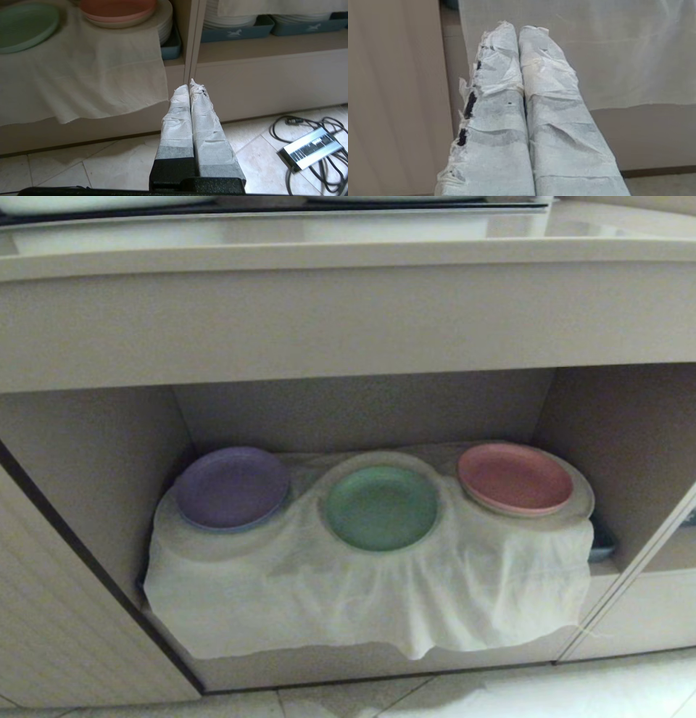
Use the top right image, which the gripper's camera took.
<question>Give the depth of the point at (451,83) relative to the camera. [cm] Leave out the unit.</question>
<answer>50.2</answer>
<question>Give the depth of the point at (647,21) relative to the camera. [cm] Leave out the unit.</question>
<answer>45.5</answer>
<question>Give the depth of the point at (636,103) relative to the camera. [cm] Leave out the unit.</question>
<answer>54.3</answer>
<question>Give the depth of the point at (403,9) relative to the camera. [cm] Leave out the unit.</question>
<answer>38.1</answer>
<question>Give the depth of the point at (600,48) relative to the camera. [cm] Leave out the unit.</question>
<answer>46.9</answer>
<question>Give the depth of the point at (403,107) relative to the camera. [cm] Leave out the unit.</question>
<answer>50.2</answer>
